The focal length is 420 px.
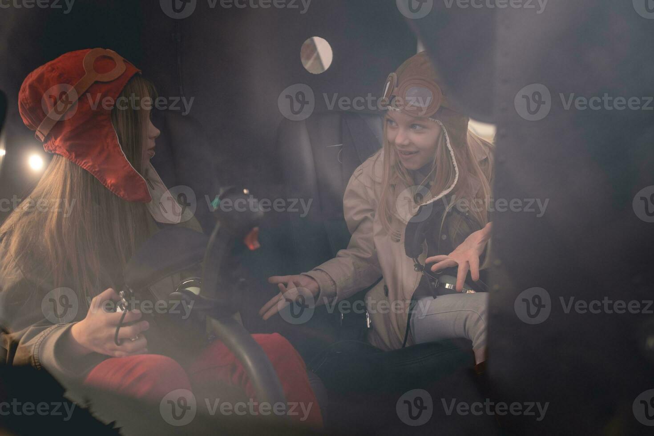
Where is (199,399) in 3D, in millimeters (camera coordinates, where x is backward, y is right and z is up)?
(-1312, -400, -570)

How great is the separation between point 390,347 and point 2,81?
152 centimetres

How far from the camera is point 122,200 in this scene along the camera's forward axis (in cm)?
130

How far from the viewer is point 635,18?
1.36 metres

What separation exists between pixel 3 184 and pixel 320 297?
1096mm

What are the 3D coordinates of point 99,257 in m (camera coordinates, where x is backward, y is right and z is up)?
(-1.28, -0.69, -0.12)

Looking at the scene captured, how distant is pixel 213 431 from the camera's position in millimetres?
1335

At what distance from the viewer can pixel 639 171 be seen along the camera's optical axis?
4.58 feet

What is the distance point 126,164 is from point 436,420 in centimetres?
127

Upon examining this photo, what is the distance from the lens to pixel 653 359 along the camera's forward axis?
1.41m

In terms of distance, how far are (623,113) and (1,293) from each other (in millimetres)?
2077

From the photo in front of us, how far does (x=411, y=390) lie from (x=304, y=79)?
108 cm

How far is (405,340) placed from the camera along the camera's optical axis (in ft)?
4.42

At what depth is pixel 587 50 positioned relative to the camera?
1365mm

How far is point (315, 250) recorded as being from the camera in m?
1.39

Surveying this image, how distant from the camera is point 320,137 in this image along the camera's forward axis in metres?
1.43

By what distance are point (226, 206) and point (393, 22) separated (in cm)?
80

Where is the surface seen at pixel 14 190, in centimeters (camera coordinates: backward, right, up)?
(-135, -101, 9)
